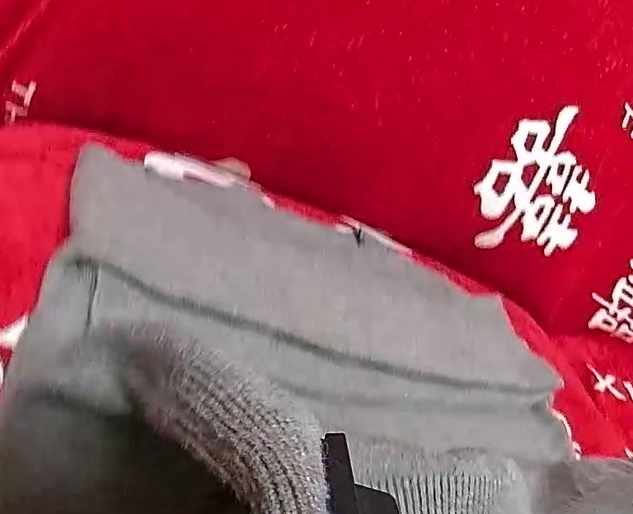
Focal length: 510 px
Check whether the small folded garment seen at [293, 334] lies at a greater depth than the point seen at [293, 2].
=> No.
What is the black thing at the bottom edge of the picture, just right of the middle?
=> Probably part of the gripper
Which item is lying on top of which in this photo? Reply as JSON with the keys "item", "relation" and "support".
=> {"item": "grey knitted fabric", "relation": "on", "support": "red fabric with white markings"}
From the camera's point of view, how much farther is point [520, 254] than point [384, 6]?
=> Point [520, 254] is farther by 15.2 centimeters.
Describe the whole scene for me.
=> A close view shows soft grey fabric, folded and ribbed in places, lying on bright red material. The red material is patterned with white character-like markings. A dark piece, probably part of the gripper, pokes in at the bottom, and some of the image is blurred.
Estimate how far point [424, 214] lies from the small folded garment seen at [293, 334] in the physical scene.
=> Straight line: 32.5 centimeters.
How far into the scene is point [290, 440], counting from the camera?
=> Around 9.6 centimeters.
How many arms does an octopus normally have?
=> Eight
